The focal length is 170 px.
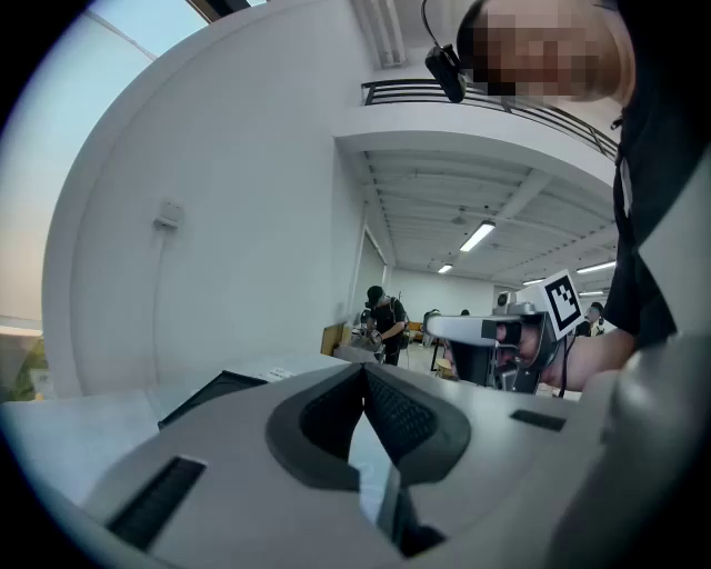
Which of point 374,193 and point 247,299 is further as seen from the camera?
point 374,193

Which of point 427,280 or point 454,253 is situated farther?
point 427,280

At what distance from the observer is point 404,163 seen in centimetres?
173.9

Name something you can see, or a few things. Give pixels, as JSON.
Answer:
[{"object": "balcony rail", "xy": [489, 102]}]

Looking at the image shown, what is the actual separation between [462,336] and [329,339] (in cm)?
176.0

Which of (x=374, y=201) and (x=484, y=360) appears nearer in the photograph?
(x=484, y=360)

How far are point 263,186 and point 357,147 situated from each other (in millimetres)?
1093

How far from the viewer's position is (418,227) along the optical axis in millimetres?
3156

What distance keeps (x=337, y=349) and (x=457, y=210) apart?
267.6 centimetres

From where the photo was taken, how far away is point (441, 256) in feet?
13.816

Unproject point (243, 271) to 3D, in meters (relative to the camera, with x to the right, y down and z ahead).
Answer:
(-0.551, -0.052, 0.728)

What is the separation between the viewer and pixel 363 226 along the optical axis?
92.72 inches

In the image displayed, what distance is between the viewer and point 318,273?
1429 millimetres

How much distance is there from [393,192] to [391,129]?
1.276 m

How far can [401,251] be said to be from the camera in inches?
183.07

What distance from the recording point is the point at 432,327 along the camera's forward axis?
0.574 feet

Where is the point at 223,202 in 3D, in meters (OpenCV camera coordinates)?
(-0.565, -0.339, 0.563)

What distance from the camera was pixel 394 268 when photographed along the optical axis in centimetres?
494.8
